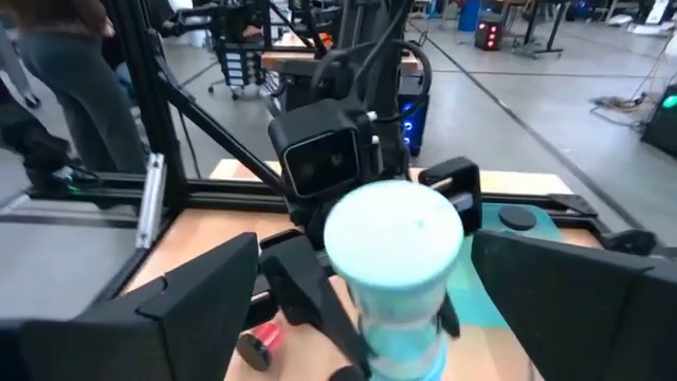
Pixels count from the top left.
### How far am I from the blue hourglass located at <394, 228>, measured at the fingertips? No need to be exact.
0.01 meters

